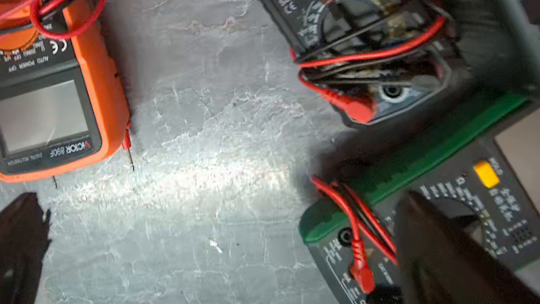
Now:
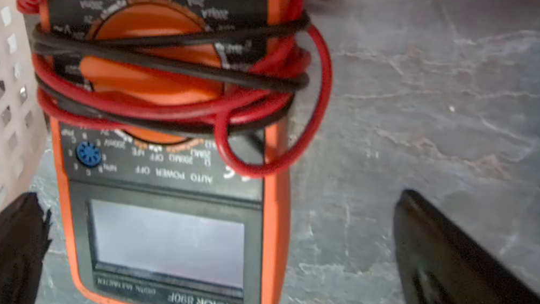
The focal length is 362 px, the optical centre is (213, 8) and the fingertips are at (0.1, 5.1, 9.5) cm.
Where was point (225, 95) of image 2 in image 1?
out of view
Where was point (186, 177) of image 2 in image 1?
[35, 62]
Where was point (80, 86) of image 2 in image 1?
out of view
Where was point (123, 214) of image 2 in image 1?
[10, 105]
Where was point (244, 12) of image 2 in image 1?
out of view
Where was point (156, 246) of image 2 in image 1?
[33, 121]
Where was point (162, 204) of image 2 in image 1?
[28, 88]
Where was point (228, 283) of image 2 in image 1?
[79, 130]
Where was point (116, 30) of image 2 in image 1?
out of view
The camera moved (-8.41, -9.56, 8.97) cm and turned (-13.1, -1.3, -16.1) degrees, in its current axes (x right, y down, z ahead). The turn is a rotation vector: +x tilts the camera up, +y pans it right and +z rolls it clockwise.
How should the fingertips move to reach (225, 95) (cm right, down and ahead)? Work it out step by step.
Match in image 1: out of view, so can't triangulate
Estimated depth: about 9.8 cm
Right of the camera: about 0.3 cm
Down from the camera: about 2.2 cm
Offset = (right, down, depth) - fingertips = (0.3, 2.2, 9.8) - (0.1, 5.1, 9.5) = (0.2, -2.9, 0.3) cm
Is that point where the fingertips would close? no
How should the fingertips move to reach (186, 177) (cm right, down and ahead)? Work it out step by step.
Match in image 1: (35, 62)
Lens distortion: small
With the camera's turn undone = (35, 62) rotated by (13.1, 1.3, 16.1) degrees = (47, -70)
Parallax in y = -70 - 177 = -247 px
Pixels from centre = -70 - 8 = -78 px
Depth = (focal length * move down - pixels from centre * move ahead) / parallax = (362 * (-9.56) - (-78) * 8.97) / (-247) = (-3460.72 - (-699.66)) / (-247) = -2761.06 / (-247) = 11.2 cm
Right of the camera: about -0.8 cm
Down from the camera: about 4.9 cm
Offset = (right, down, depth) - fingertips = (-0.8, 4.9, 11.2) - (0.1, 5.1, 9.5) = (-0.9, -0.2, 1.7) cm
Is that point where the fingertips would close? no
